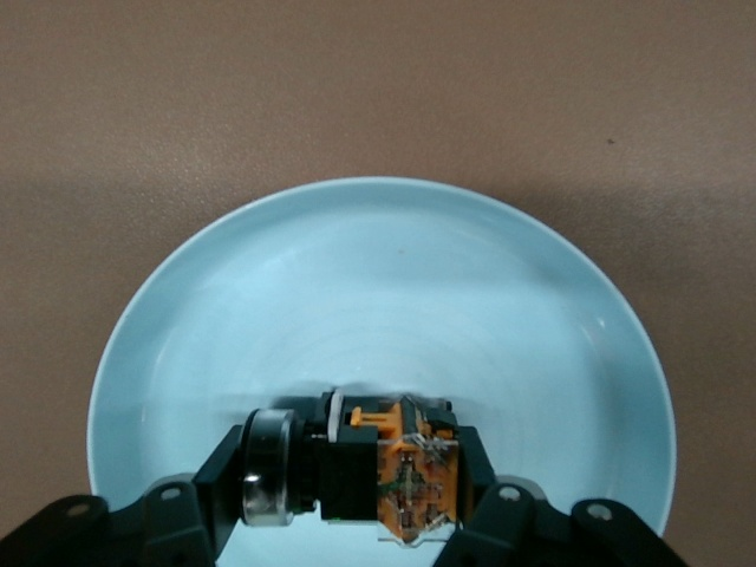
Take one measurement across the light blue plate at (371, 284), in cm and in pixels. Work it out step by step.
Real size: about 16.7 cm
Edges: (113, 335), (658, 361)
Size in the image = sqrt((658 - 113)^2 + (361 - 335)^2) = 546 px
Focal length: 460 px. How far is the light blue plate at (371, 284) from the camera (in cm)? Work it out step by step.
Distance from the camera = focal length * real size / size in the image = 460 * 16.7 / 546 = 14.1 cm
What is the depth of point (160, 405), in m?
0.157
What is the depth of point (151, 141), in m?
0.150
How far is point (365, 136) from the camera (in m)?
0.148
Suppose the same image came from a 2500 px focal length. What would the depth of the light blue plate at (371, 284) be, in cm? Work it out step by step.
Distance from the camera = focal length * real size / size in the image = 2500 * 16.7 / 546 = 76.5 cm
